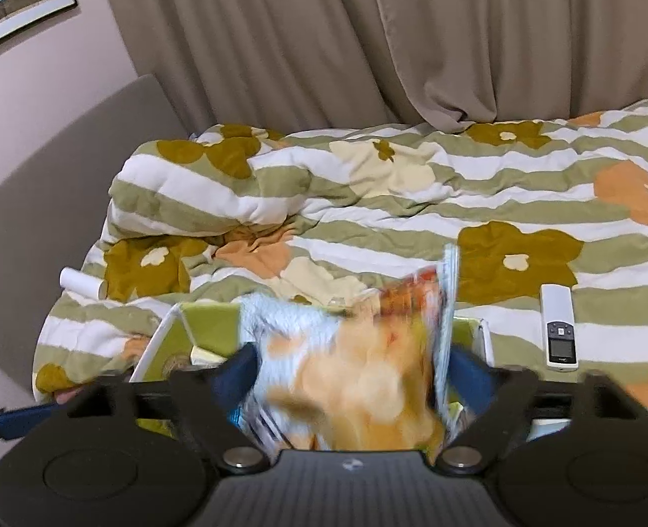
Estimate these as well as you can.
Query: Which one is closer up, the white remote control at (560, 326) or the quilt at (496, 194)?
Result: The white remote control.
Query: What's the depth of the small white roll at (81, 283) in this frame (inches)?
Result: 29.7 in.
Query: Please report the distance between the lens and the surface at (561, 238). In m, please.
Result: 0.613 m.
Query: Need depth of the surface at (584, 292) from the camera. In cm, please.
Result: 51.6 cm.
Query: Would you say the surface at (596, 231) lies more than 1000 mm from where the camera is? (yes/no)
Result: No.
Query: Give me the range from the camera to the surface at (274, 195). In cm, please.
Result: 80.8 cm.
